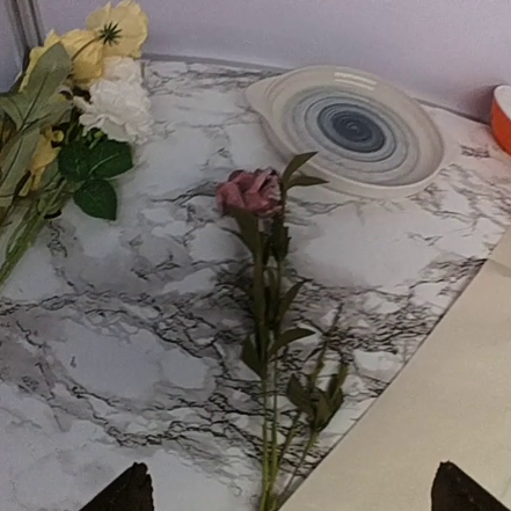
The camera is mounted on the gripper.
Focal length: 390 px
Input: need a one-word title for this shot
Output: Blooms
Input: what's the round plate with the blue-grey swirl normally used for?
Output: It's normally used for serving or holding food.
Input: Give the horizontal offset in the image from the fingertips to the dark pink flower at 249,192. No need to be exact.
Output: Left: 0.03 meters.
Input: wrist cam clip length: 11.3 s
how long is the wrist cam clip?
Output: The wrist cam clip is 11.3 s long.
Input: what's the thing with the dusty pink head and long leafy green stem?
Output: a flower
